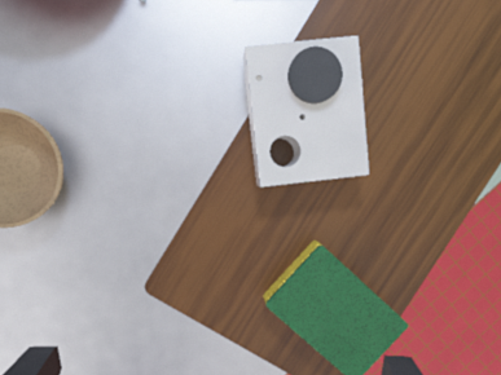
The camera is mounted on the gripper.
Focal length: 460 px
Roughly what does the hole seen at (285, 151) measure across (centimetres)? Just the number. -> 3
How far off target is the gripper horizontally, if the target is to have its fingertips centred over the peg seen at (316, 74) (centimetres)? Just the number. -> 15
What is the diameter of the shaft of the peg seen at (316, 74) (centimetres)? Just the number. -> 4
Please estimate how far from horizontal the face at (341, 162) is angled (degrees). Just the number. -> 0
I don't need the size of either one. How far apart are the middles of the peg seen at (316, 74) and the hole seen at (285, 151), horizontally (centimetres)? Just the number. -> 7
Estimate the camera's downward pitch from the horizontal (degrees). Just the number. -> 86
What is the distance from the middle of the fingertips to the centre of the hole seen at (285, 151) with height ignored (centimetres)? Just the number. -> 8
